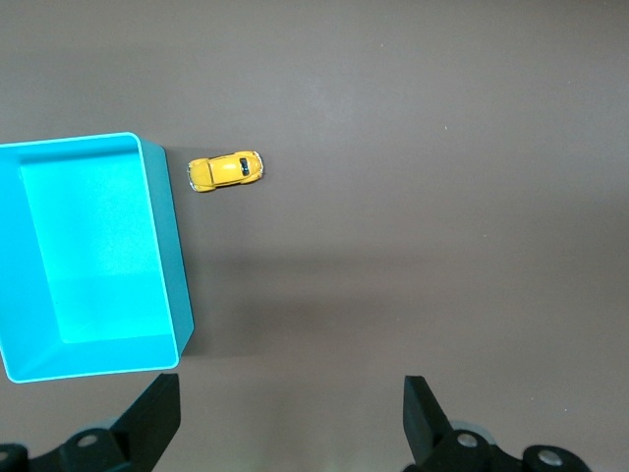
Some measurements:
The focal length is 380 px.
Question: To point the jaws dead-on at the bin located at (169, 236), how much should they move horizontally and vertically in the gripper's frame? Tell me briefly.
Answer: Jog 19.7 cm left and 3.5 cm up.

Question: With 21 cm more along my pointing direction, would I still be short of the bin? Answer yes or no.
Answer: yes

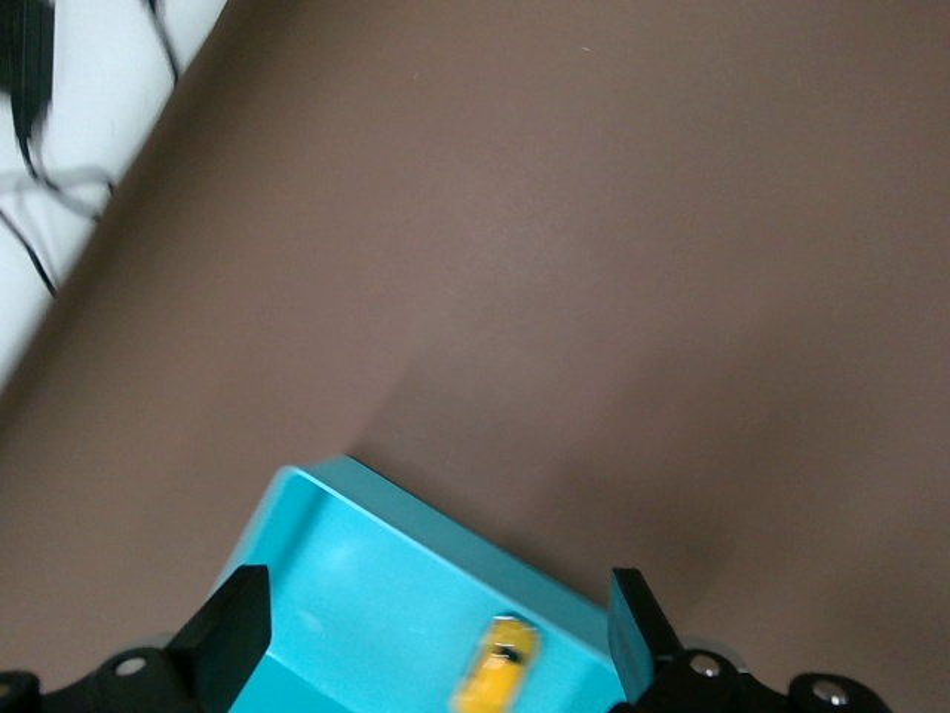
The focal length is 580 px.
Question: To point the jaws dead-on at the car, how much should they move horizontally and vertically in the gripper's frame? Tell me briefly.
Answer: Jog 2.8 cm right and 24.6 cm down.

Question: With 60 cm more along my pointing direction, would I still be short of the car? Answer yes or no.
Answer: no

